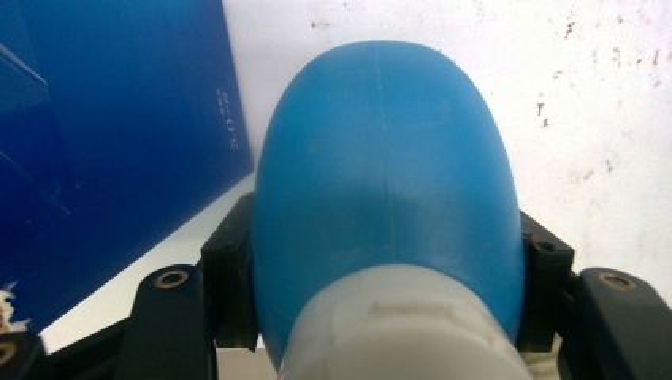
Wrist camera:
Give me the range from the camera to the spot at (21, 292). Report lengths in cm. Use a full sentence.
The z-distance from the camera to the spot at (21, 292) is 6.7 cm.
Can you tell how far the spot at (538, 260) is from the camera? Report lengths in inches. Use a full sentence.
Seen from the camera, the spot at (538, 260) lies at a depth of 3.0 in.
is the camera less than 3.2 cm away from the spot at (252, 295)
Nope.
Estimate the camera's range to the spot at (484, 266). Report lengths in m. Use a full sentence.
The spot at (484, 266) lies at roughly 0.069 m from the camera.
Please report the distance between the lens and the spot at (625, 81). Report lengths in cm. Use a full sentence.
Relative to the camera, the spot at (625, 81) sits at a depth of 19.7 cm.
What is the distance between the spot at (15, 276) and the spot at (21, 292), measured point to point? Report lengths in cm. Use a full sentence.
From the spot at (15, 276) to the spot at (21, 292) it is 0.4 cm.
